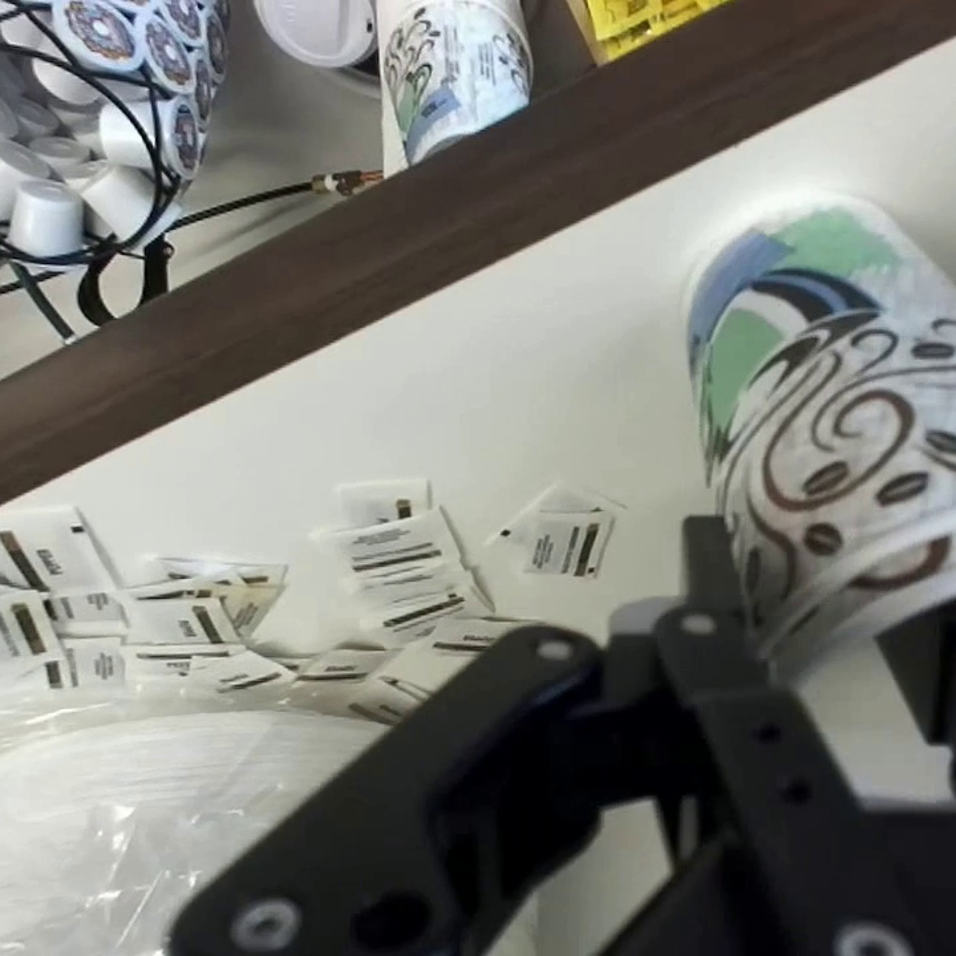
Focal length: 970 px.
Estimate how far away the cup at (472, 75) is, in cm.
53.4
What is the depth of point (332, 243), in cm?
25.8
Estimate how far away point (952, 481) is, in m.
0.14
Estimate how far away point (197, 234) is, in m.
0.86
